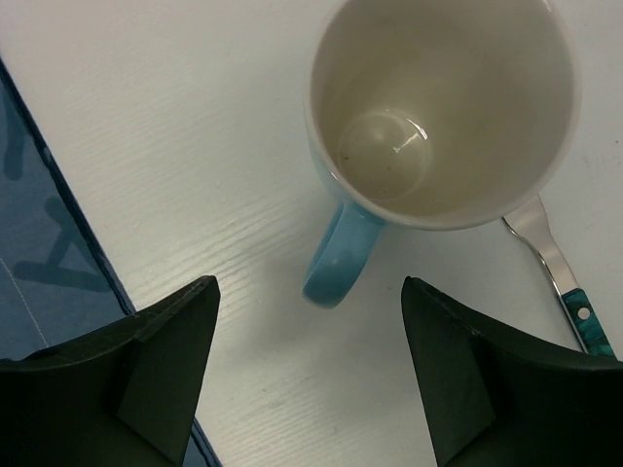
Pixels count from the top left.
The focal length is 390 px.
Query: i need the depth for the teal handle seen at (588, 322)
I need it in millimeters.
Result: 202 mm.
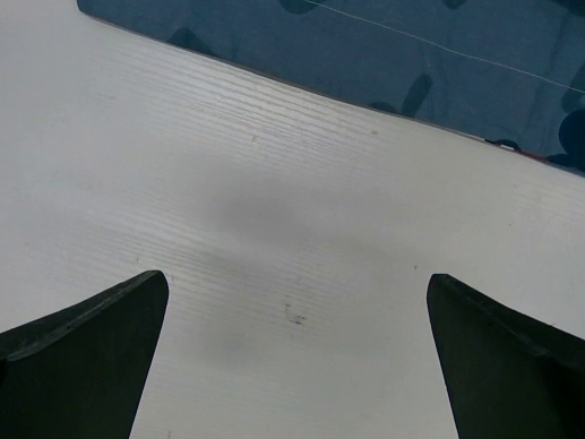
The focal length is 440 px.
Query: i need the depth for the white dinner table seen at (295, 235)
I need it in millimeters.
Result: 280 mm.
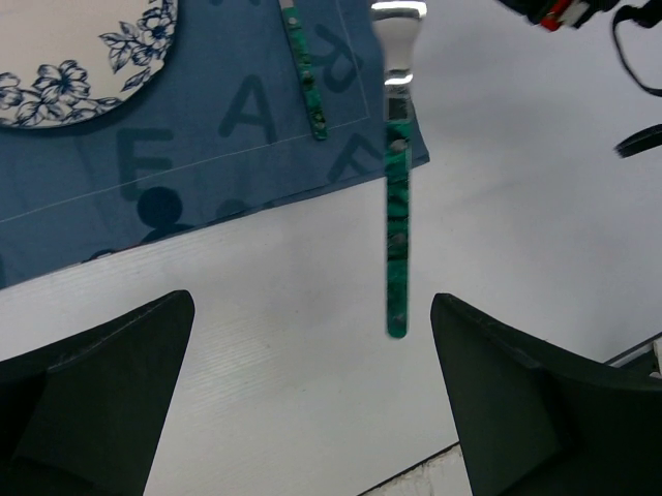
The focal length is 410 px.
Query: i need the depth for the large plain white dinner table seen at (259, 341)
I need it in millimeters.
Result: 355 mm.
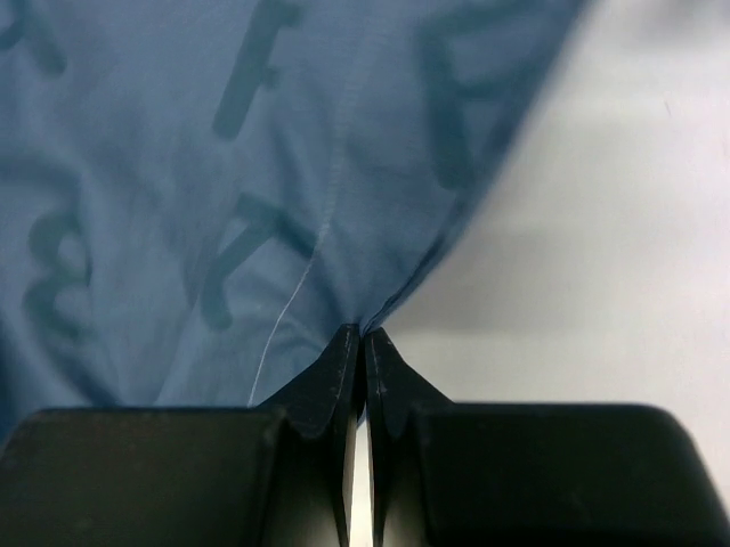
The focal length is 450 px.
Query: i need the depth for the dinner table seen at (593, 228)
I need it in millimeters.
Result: 178 mm.
